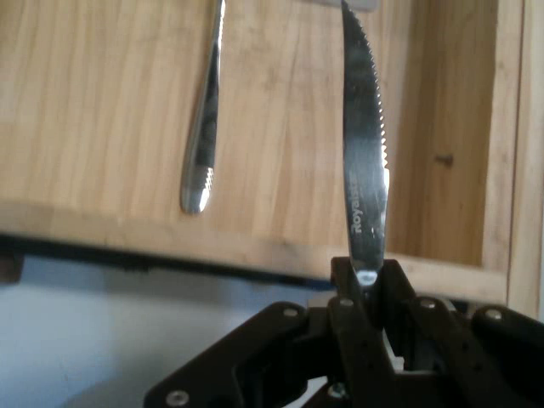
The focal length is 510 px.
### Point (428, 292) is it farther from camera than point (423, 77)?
no

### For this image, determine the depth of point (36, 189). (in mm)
approx. 337 mm

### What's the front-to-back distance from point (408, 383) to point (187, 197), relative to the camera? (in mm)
approx. 237 mm

